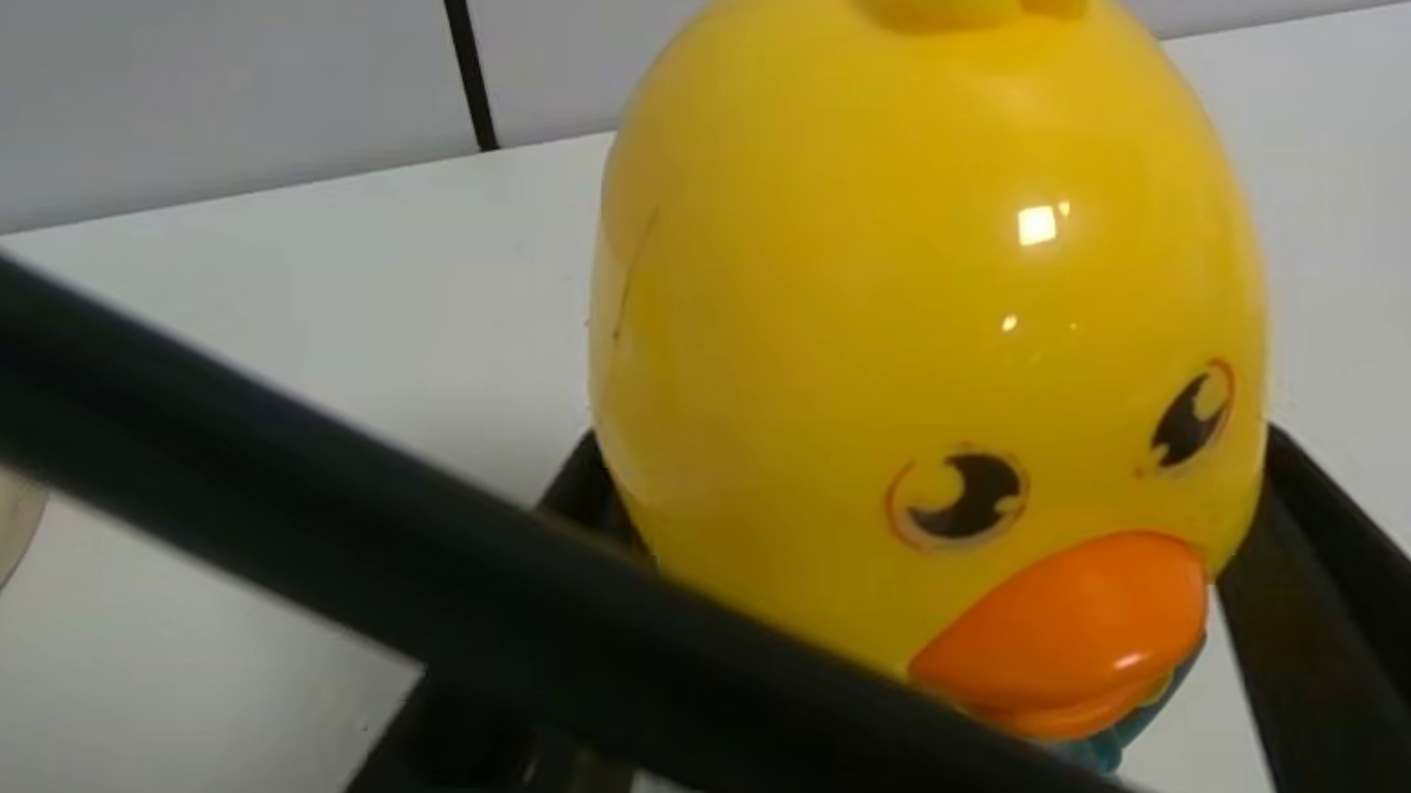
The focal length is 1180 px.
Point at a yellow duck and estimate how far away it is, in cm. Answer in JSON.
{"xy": [909, 234], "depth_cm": 7.4}
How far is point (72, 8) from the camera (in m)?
0.20
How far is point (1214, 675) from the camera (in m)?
0.18
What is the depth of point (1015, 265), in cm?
7.4
